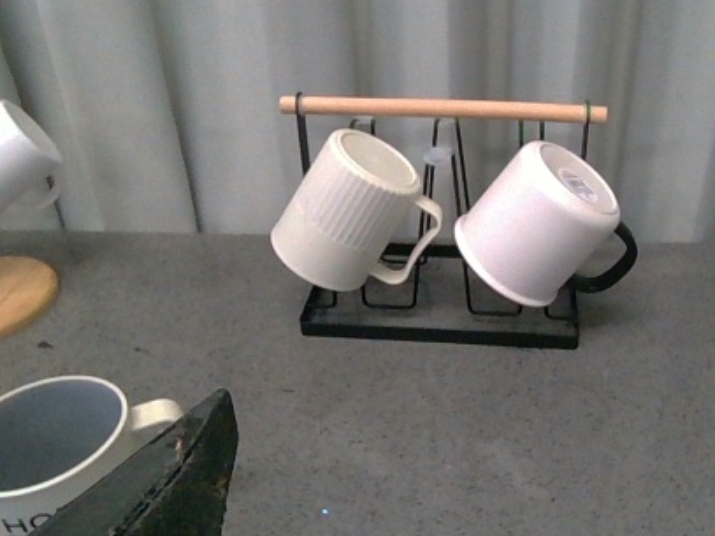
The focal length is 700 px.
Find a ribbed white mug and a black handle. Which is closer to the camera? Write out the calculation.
Ribbed white mug: pixel (359, 188), depth ≈ 48.2 cm
Black handle: pixel (598, 282), depth ≈ 54.0 cm
Comparison: 48.2 < 54.0
Closer to the camera: ribbed white mug
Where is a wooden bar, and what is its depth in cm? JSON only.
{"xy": [352, 106], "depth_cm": 54.6}
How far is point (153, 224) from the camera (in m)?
0.717
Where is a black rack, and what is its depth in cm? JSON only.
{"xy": [441, 304], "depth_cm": 60.1}
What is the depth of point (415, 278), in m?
0.577
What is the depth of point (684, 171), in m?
0.679
